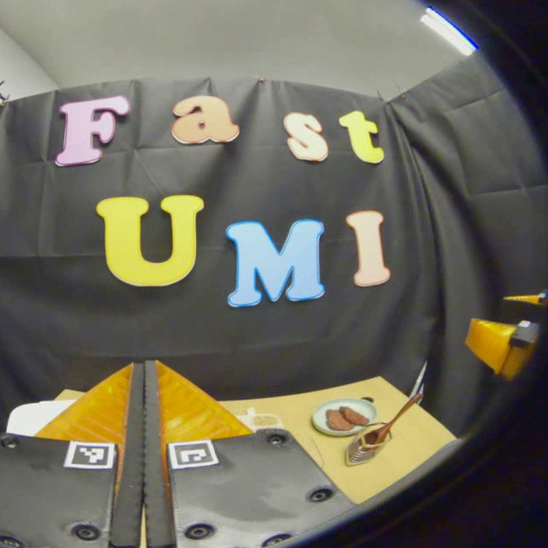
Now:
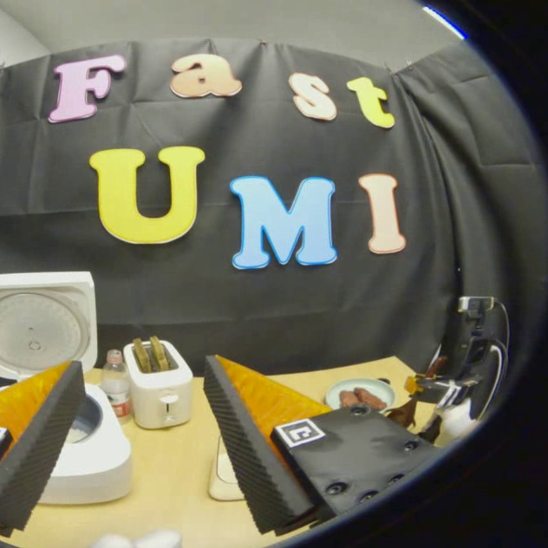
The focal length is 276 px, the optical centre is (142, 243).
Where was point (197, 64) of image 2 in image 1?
[197, 107]
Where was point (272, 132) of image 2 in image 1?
[267, 176]
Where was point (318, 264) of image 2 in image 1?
[306, 299]
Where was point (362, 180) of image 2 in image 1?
[349, 219]
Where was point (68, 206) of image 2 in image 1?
[77, 251]
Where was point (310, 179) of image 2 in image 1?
[301, 221]
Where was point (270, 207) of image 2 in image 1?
[263, 250]
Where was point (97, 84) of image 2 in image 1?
[102, 127]
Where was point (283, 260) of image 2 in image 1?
[274, 297]
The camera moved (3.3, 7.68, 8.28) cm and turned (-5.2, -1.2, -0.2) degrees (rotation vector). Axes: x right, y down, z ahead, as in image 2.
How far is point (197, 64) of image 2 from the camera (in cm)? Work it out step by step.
Match in image 1: (197, 107)
Lens distortion: too large to triangulate
Depth by eye: about 86.8 cm
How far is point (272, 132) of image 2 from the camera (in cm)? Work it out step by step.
Match in image 1: (267, 176)
Lens distortion: too large to triangulate
Depth by eye: about 81.2 cm
